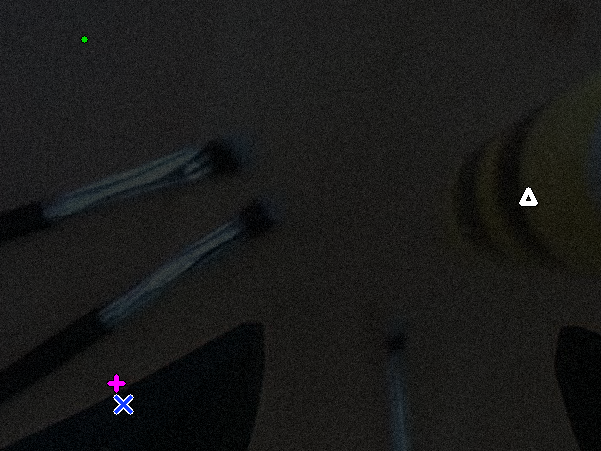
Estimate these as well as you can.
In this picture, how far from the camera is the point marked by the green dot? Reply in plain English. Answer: The point marked by the green dot lies at roughly 6.1 inches from the camera.
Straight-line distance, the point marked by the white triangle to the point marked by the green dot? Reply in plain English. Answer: Measured in 3D, the distance from the point marked by the white triangle to the point marked by the green dot is 4.9 inches.
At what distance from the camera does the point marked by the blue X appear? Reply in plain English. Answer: The camera is separated from the point marked by the blue X by 2.8 inches.
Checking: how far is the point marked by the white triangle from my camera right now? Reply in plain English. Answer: Along the camera's viewing axis, the point marked by the white triangle is 3.5 inches out.
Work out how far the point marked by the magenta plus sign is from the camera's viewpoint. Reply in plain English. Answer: The range from the camera to the point marked by the magenta plus sign is 6.0 inches.
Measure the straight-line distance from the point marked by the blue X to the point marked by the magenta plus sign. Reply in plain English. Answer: In the real scene, the point marked by the blue X and the point marked by the magenta plus sign are separated by 3.4 inches, point to point.
